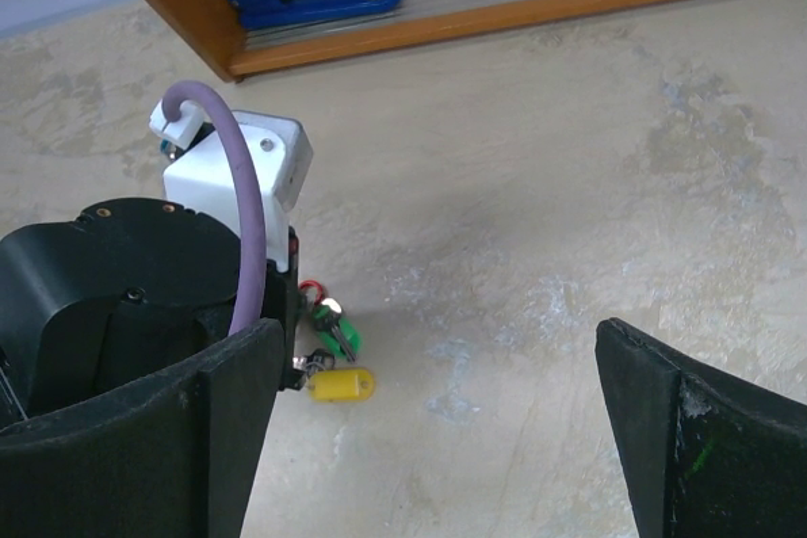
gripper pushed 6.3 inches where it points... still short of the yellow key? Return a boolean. False
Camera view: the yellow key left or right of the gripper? Left
